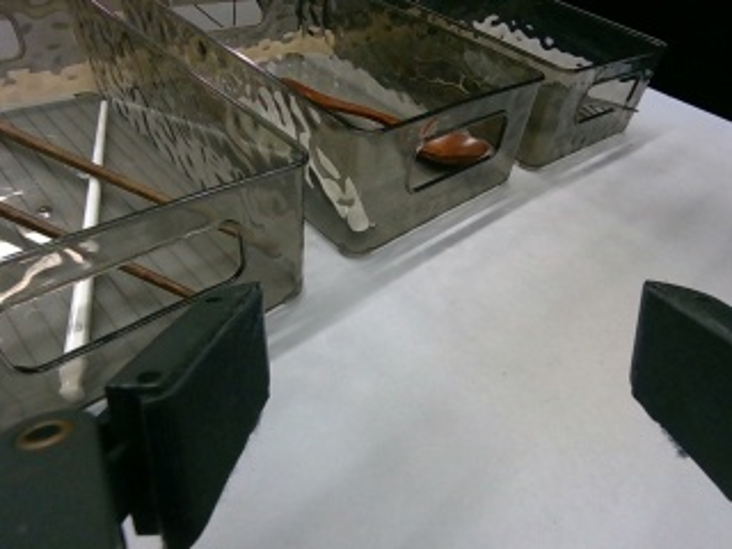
nearer the camera, pixel [504, 444] or pixel [602, 28]: pixel [504, 444]
pixel [142, 28] range from camera (cm): 35
camera depth of pixel [488, 282] (cm): 27
pixel [275, 406] depth from viewpoint (cm): 21
pixel [353, 271] compared to pixel [440, 357], nearer: pixel [440, 357]
